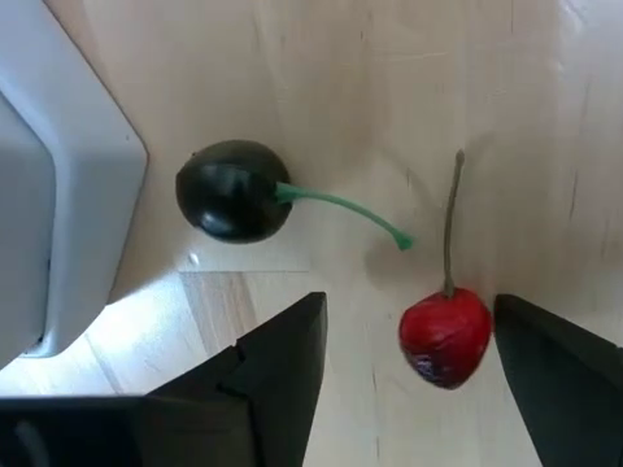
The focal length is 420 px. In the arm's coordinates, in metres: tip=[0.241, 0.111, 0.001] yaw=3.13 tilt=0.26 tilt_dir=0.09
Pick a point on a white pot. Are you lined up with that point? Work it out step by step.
White pot: at (20, 195)
Spot straight below the gripper: (413, 311)
Gap right in the image ≈ -0.079 m
Gap up in the image ≈ 0.035 m
Image right, in the arm's axes = (cos(yaw), sin(yaw)) = (cos(3.13), sin(3.13)) = (-1.000, 0.012)
Image up, in the arm's axes = (-sin(yaw), cos(yaw)) = (-0.012, -1.000)
Move = gap right * image right + gap up * image up = -0.079 * (-1.000, 0.012) + 0.035 * (-0.012, -1.000) = (0.079, -0.036) m
Goal = tip + move = (0.241, 0.111) + (0.079, -0.036) = (0.320, 0.075) m
Length of the move = sqrt(0.079^2 + (-0.036)^2) = 0.087 m
Lined up (within 0.02 m)? 0.087 >= 0.02, so no
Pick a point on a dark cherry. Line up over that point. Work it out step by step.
Dark cherry: at (231, 192)
Spot straight below the gripper: (413, 311)
Gap right in the image ≈ -0.041 m
Gap up in the image ≈ 0.033 m
Image right, in the arm's axes = (cos(yaw), sin(yaw)) = (cos(3.13), sin(3.13)) = (-1.000, 0.012)
Image up, in the arm's axes = (-sin(yaw), cos(yaw)) = (-0.012, -1.000)
Move = gap right * image right + gap up * image up = -0.041 * (-1.000, 0.012) + 0.033 * (-0.012, -1.000) = (0.041, -0.033) m
Goal = tip + move = (0.241, 0.111) + (0.041, -0.033) = (0.282, 0.078) m
Length of the move = sqrt(0.041^2 + (-0.033)^2) = 0.053 m
Lined up to begin with (within 0.02 m)? 0.053 >= 0.02, so no
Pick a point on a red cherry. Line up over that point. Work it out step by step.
Red cherry: at (448, 340)
Spot straight below the gripper: (413, 311)
Gap right in the image ≈ 0.009 m
Gap up in the image ≈ -0.004 m
Image right, in the arm's axes = (cos(yaw), sin(yaw)) = (cos(3.13), sin(3.13)) = (-1.000, 0.012)
Image up, in the arm's axes = (-sin(yaw), cos(yaw)) = (-0.012, -1.000)
Move = gap right * image right + gap up * image up = 0.009 * (-1.000, 0.012) + (-0.004) * (-0.012, -1.000) = (-0.009, 0.004) m
Goal = tip + move = (0.241, 0.111) + (-0.009, 0.004) = (0.232, 0.115) m
Length of the move = sqrt((-0.009)^2 + 0.004^2) = 0.010 m
Lined up to begin with (within 0.02 m)? 0.010 < 0.02, so yes
